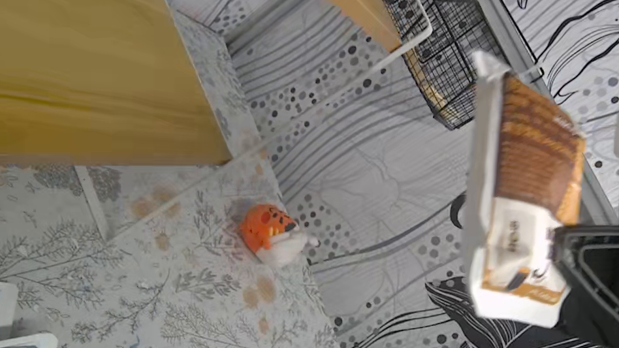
What's the minimum gripper opening that fits around the orange-and-white toy near (273,236), in m? Digits only. 0.090
